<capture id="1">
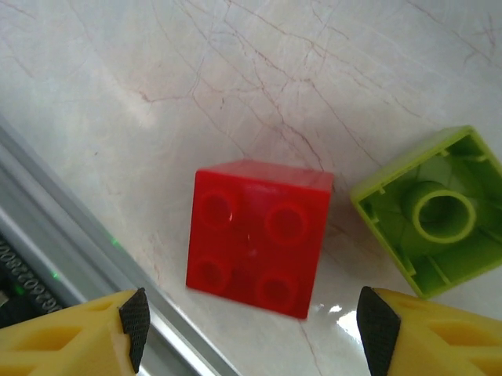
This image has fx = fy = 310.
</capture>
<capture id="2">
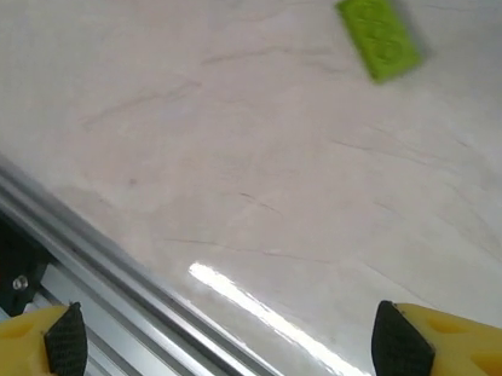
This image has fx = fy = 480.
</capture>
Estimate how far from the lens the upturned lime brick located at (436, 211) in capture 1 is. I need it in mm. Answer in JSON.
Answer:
{"value_mm": 91}
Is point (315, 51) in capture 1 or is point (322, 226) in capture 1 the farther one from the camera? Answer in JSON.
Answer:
{"value": "point (315, 51) in capture 1"}
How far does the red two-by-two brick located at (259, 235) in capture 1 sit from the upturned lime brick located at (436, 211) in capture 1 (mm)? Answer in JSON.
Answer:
{"value_mm": 57}
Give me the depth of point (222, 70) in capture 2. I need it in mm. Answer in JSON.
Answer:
{"value_mm": 366}
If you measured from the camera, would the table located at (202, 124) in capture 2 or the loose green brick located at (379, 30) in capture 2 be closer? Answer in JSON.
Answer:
{"value": "loose green brick"}
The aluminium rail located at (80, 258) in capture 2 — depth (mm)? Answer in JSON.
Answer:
{"value_mm": 415}
